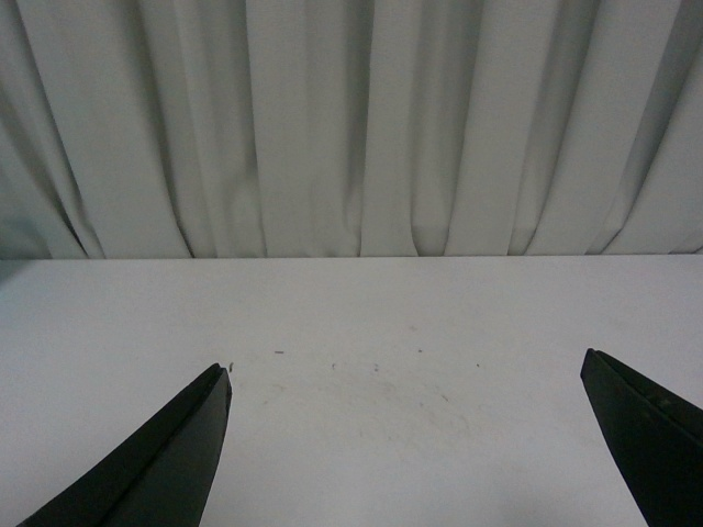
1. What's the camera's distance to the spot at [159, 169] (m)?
0.549
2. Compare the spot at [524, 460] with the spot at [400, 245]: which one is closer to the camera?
spot at [524, 460]
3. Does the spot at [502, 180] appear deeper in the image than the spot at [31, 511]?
yep
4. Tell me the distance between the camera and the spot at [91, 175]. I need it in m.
0.537
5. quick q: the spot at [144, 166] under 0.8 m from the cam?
yep
